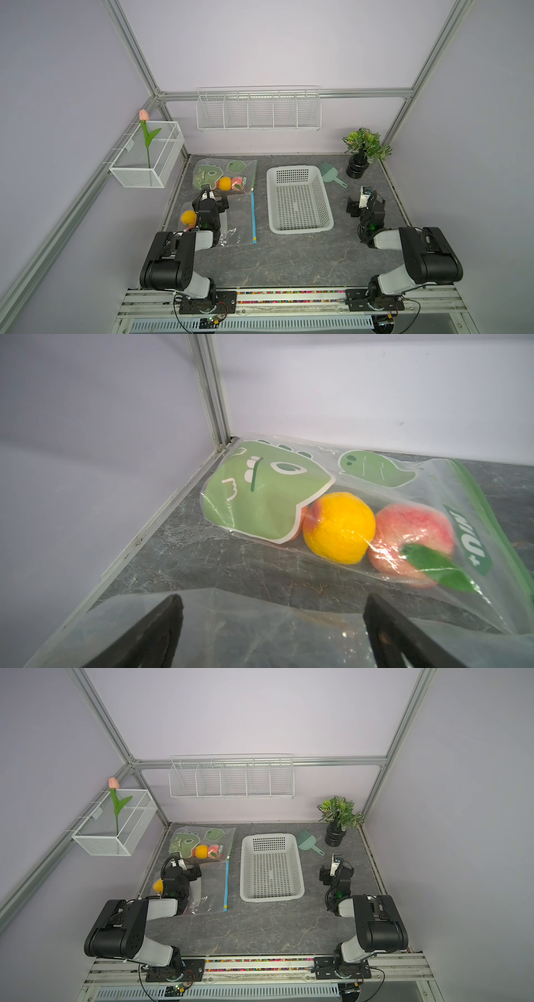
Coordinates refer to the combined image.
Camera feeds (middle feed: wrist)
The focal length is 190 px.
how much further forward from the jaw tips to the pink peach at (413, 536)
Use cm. 7.0
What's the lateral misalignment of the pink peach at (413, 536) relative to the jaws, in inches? right by 5.0
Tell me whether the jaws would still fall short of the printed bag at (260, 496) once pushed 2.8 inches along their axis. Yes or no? yes
